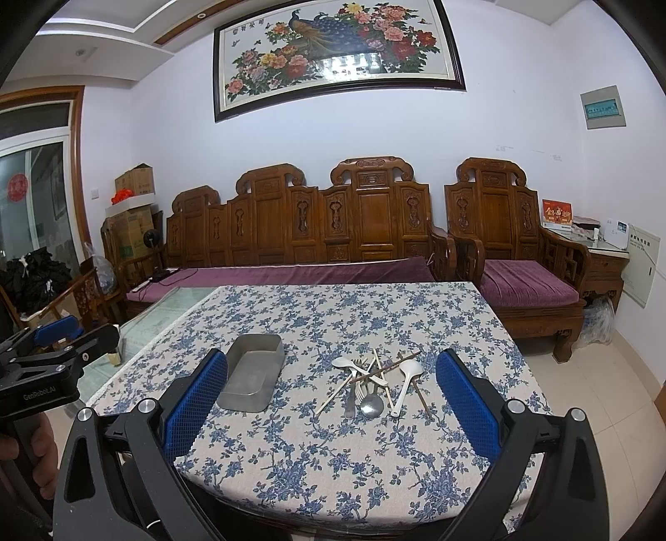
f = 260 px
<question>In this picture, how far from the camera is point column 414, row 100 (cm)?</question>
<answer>128.1</answer>
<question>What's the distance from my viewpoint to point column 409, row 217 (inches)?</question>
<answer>58.8</answer>
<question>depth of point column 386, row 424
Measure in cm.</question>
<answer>39.4</answer>
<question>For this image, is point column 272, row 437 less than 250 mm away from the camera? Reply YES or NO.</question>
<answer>NO</answer>
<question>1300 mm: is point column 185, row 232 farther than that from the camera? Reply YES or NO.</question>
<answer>YES</answer>
